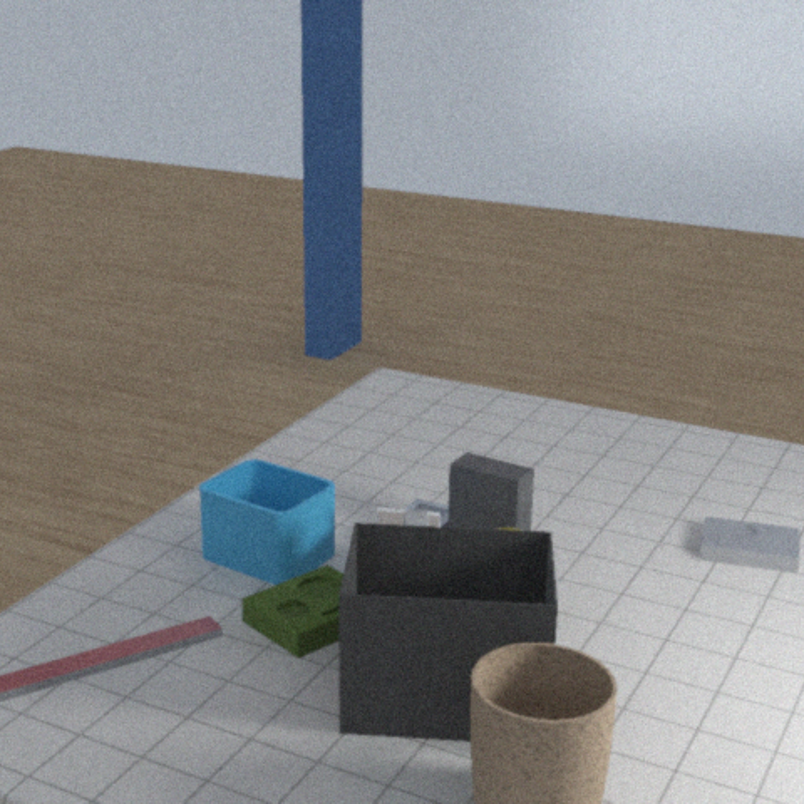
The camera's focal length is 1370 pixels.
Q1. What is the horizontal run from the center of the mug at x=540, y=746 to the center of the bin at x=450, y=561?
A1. about 15.6 cm

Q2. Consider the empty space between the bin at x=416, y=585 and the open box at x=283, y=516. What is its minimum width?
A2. about 12.9 cm

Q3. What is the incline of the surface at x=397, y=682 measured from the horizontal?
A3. about 90 degrees

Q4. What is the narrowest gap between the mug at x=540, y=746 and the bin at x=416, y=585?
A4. about 0.6 cm

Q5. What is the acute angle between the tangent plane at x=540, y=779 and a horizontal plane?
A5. about 88 degrees

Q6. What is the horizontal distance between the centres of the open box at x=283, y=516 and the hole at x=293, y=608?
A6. about 14.7 cm

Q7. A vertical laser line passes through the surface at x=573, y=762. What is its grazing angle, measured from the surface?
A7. about 1 degree

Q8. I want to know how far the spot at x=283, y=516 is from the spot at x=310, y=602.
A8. about 9.0 cm

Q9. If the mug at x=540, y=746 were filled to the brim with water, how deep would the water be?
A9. about 10.4 cm

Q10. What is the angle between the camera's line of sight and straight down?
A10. about 69 degrees

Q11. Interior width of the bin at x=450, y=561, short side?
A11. about 11.6 cm

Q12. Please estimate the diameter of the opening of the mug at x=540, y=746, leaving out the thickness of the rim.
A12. about 9.1 cm

